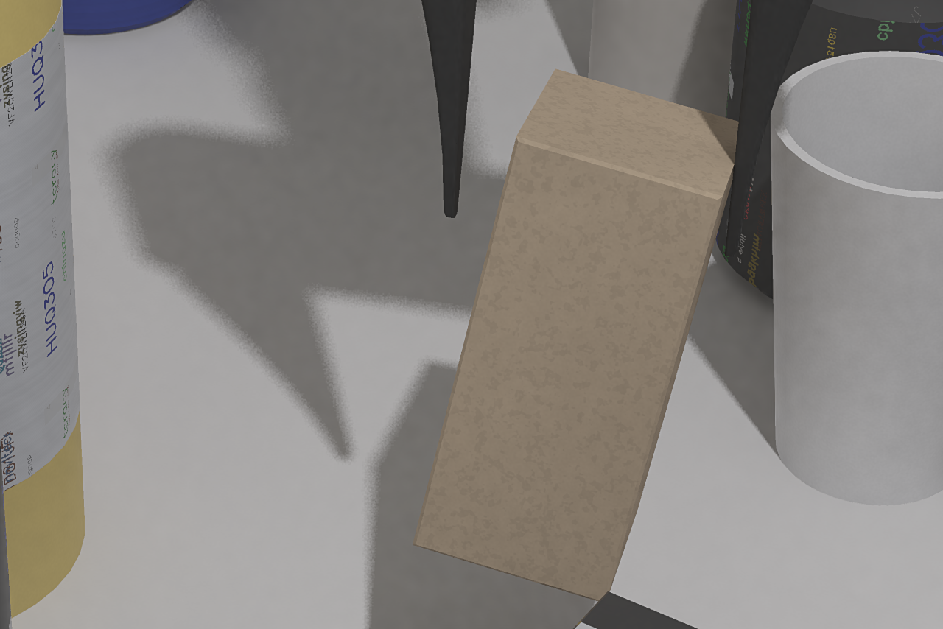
[request] Compare the depth of the cup at 860,275 and the surface at 645,193; which is closer to the camera?
[reply] surface at 645,193
[request] Calculate the distance from the cup at 860,275 to the box at 577,333. I need it in mm. No need to be exact. Leave out the unit.
[reply] 113
[request] distance from camera to the surface at 440,504, in mm? No need to be exact. Leave out the unit.
[reply] 698
[request] Along the viewing direction, how far away is the box at 577,333, in mm? No need to be exact. Leave out the unit.
[reply] 676
[request] Which of the surface at 685,18 or the surface at 689,302 is the shorter distance from the camera?
[reply] surface at 689,302
